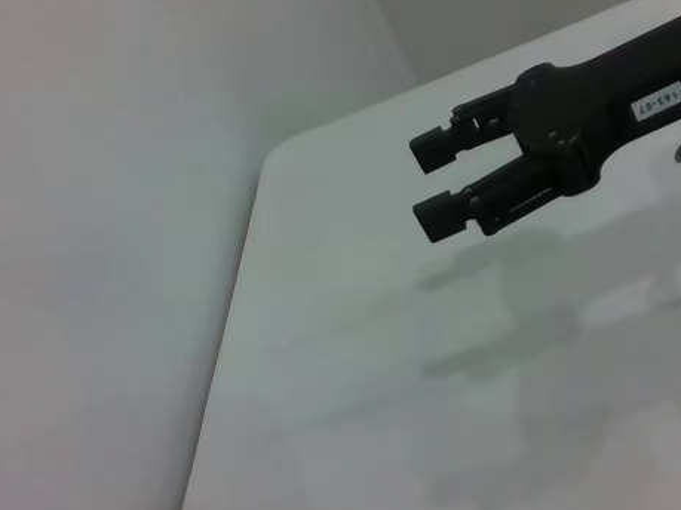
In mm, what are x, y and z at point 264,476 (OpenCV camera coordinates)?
(-30, 87, 356)

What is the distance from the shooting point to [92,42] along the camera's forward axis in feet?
1.34

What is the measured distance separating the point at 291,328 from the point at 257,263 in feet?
0.20

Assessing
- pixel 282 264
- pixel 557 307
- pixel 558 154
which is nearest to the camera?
pixel 558 154

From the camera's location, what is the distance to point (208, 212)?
1.541ft

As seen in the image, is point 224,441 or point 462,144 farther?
point 224,441

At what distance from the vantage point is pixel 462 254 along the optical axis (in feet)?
1.29

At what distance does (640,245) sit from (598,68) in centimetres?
10.6

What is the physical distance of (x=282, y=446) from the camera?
0.36m

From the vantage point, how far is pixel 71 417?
337mm

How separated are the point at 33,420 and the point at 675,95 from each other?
0.771 ft

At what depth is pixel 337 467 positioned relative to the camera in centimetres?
34.3

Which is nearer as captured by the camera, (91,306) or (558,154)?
(558,154)

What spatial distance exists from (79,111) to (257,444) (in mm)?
160

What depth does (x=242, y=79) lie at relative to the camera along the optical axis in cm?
54.6

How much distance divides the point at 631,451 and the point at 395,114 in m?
0.26

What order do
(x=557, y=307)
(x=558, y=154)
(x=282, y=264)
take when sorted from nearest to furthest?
(x=558, y=154) → (x=557, y=307) → (x=282, y=264)

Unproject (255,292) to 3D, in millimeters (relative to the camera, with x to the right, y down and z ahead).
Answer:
(-41, 19, 443)

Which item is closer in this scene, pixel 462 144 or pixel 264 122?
pixel 462 144

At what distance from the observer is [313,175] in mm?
492

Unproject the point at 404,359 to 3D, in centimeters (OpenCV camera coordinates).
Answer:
(2.6, 4.2, 36.5)

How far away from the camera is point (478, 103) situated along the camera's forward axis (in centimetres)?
28.9

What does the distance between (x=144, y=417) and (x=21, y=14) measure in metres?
0.17
